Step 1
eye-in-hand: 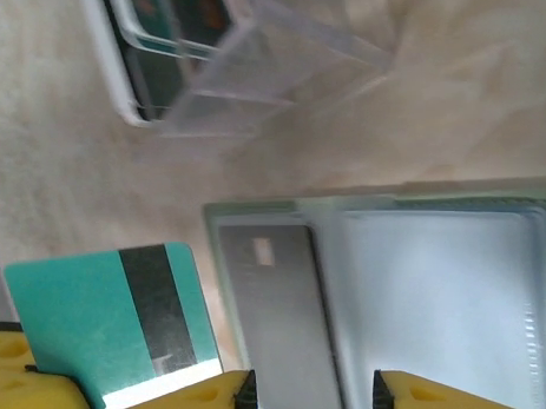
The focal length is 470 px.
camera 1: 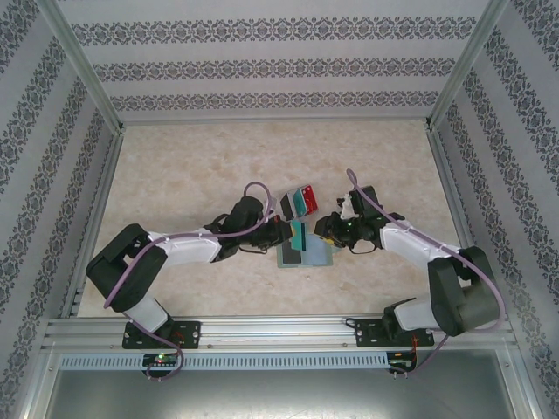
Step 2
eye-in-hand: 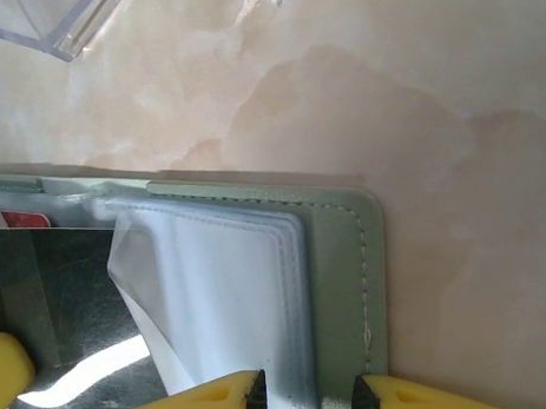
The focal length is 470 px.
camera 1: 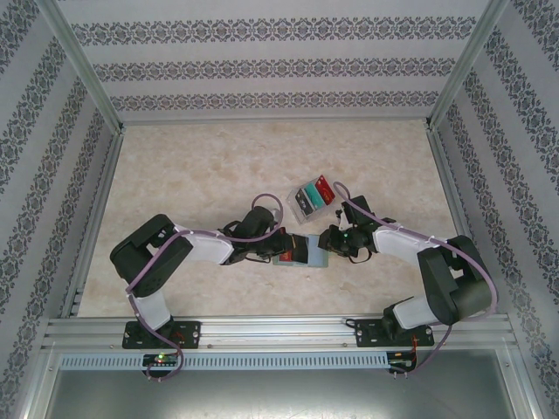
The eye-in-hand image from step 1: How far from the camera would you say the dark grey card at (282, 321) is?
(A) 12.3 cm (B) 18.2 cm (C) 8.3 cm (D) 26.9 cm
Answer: B
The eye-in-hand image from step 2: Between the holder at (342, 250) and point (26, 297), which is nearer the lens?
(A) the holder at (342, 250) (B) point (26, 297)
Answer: A
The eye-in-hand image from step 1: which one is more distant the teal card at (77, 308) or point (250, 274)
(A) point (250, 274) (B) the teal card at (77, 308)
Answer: A
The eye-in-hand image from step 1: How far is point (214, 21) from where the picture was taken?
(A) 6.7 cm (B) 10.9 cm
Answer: B
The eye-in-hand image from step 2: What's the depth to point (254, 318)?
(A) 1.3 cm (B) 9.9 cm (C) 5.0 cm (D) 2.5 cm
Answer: B
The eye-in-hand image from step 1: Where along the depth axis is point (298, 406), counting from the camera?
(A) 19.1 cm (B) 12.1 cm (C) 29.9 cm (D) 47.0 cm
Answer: A
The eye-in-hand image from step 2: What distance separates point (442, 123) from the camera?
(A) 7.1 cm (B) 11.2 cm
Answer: A
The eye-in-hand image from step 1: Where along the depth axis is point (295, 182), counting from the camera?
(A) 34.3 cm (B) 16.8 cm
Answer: B
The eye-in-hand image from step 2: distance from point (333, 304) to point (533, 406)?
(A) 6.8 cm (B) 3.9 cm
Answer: B
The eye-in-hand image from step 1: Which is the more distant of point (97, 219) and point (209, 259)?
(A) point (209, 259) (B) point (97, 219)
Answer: B
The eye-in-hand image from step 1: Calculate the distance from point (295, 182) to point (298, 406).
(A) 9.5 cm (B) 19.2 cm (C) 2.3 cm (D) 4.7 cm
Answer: A
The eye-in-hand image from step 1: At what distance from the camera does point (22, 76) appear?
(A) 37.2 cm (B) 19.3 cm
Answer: A
